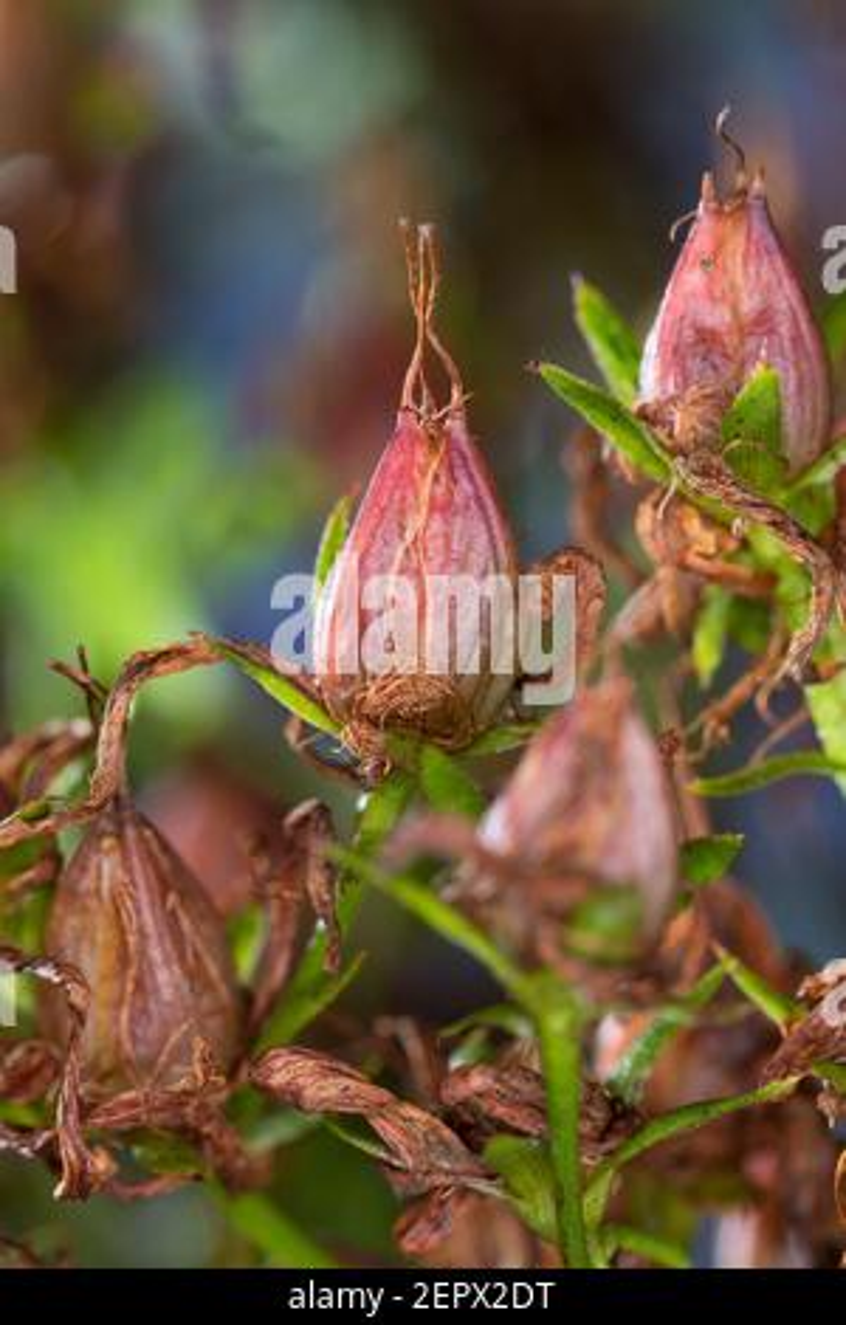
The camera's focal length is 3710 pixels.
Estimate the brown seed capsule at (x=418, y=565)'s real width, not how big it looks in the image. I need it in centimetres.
0.4 cm
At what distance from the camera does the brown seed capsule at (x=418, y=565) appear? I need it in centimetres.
9.3 cm
